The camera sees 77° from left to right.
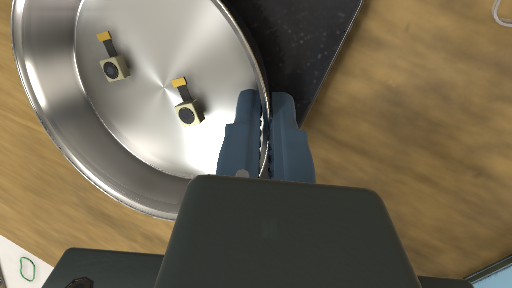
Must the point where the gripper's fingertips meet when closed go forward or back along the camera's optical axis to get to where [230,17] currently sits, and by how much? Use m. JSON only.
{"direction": "back", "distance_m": 0.046}

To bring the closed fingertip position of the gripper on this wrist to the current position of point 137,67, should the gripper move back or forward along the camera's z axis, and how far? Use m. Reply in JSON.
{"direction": "forward", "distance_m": 0.019}

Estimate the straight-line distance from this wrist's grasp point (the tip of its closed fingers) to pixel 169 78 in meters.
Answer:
0.058

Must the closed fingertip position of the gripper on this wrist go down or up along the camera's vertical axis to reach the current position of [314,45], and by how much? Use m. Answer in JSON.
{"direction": "up", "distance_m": 0.029}

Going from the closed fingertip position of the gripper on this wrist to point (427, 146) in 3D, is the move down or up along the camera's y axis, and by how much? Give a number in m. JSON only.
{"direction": "down", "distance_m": 0.021}

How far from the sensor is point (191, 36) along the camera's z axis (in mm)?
165

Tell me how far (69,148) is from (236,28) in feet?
0.476

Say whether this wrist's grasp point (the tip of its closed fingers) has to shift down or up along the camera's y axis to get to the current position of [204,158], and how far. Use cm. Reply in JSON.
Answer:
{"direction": "down", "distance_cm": 2.9}

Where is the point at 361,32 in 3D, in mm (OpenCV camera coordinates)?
(55, -58, 167)

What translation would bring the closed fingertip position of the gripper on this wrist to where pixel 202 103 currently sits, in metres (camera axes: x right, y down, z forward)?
(-0.035, -0.003, 0.015)

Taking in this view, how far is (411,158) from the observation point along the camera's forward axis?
19.0 centimetres

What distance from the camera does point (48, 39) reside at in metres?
0.182

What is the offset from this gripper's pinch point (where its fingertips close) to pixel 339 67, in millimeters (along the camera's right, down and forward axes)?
(42, -23, 12)

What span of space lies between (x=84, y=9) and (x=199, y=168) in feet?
0.369

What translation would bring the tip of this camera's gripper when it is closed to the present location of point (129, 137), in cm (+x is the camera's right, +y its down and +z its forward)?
(-9.0, 1.6, 5.1)

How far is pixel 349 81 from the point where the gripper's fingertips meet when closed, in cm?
5.2

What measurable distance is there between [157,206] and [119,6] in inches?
4.63

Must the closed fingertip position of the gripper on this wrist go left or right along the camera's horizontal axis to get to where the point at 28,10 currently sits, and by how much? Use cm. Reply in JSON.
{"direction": "left", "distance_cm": 12.0}

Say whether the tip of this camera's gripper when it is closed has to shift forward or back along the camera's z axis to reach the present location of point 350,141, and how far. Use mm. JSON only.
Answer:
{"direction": "forward", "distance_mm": 31}

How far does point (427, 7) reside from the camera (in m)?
0.151
